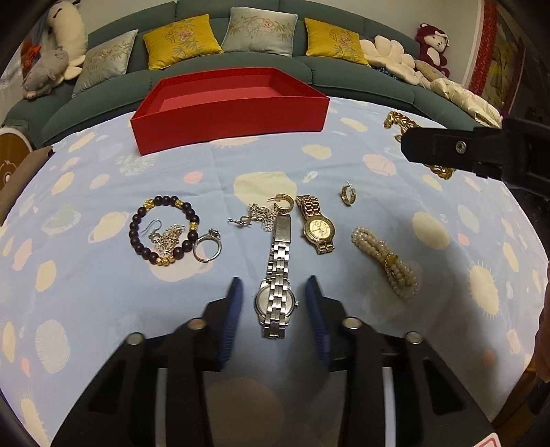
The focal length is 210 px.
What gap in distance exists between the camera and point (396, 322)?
0.381 ft

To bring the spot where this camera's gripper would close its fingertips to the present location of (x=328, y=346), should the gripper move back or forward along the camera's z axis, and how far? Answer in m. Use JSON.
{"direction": "back", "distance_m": 0.062}

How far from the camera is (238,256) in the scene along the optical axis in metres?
0.139

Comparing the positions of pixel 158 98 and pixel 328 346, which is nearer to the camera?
pixel 328 346

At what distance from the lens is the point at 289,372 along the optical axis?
0.317 feet

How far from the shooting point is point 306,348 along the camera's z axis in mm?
106

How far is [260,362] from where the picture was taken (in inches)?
3.91

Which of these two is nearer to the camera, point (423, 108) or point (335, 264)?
point (335, 264)

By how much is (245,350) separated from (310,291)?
0.049m

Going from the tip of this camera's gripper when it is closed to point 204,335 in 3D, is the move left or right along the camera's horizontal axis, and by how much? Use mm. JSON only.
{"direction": "left", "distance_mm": 28}

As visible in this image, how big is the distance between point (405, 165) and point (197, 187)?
25.6 centimetres

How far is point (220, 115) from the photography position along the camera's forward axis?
0.205 m

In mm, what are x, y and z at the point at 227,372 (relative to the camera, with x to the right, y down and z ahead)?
(-26, 76, 94)

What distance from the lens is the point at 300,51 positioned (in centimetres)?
96.0

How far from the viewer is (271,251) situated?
0.142m

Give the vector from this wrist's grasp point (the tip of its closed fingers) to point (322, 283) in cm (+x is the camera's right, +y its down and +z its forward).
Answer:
(3.0, -0.1, 0.2)

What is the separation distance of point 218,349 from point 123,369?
0.038 metres

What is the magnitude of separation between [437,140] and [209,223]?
6.05 inches

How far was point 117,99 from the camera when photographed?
0.578m

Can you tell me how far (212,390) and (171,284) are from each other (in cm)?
7.0

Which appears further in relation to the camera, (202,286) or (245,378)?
(202,286)

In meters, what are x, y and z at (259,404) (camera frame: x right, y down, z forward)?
(-0.009, 0.091, 0.084)

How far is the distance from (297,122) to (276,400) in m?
0.275

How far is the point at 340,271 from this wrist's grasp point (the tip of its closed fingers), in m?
0.046

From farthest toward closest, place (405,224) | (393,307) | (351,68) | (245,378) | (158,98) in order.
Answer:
(351,68), (158,98), (405,224), (393,307), (245,378)

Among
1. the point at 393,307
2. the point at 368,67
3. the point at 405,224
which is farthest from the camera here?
the point at 368,67

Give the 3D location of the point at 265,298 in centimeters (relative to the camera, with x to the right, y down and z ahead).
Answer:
(-0.6, 3.9, 12.0)
